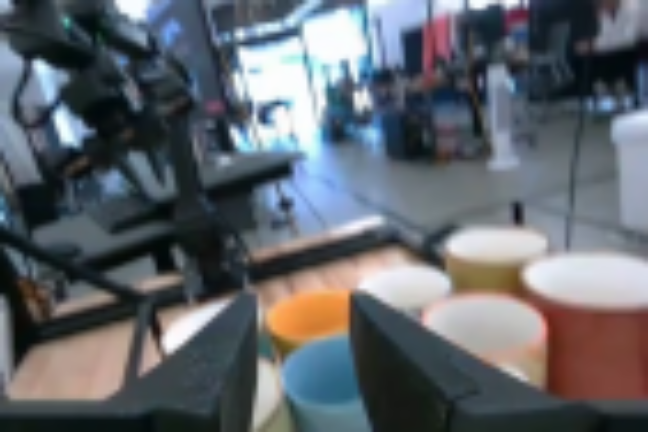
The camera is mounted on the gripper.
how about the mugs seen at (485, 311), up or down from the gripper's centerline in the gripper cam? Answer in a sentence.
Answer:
That's a move down.
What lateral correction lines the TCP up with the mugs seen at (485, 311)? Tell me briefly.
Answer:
Should be 162 millimeters right.
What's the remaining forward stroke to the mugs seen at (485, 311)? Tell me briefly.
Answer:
Close to 202 millimeters.
